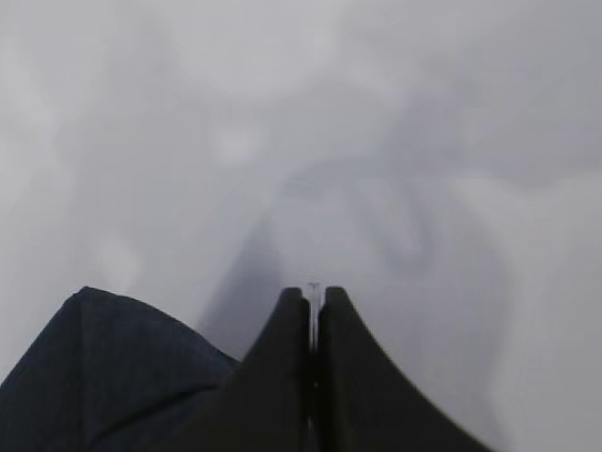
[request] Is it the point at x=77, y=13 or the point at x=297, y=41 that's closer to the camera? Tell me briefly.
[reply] The point at x=297, y=41.
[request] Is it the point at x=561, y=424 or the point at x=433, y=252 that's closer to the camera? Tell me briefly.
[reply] The point at x=561, y=424.
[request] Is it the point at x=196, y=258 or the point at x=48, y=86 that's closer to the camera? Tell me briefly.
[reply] The point at x=196, y=258.
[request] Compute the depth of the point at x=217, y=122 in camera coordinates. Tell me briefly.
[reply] Its depth is about 287 millimeters.
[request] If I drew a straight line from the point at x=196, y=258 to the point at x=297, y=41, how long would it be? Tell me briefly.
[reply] I get 121 millimeters.
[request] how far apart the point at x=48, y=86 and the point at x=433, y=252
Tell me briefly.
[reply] Best guess: 282 millimeters.
